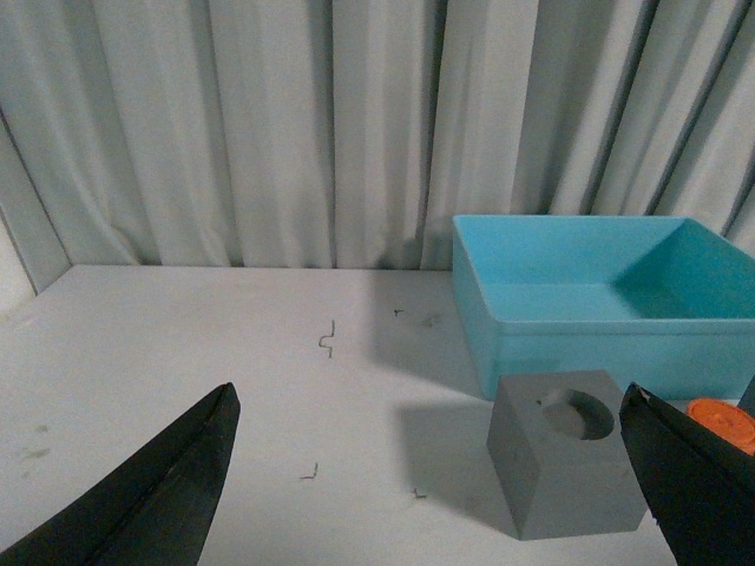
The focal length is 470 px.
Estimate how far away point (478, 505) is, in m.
0.365
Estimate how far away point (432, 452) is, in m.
0.409
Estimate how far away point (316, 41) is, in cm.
50.9
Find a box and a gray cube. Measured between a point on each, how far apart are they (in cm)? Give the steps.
Box: at (641, 297), depth ≈ 62.5 cm
Gray cube: at (557, 451), depth ≈ 30.8 cm
Offset across the image ≈ 25.3 cm
Depth offset = 62.5 - 30.8 = 31.7 cm
Distance = √(offset across the image² + depth offset²) = √(25.3² + 31.7²) = 40.6 cm
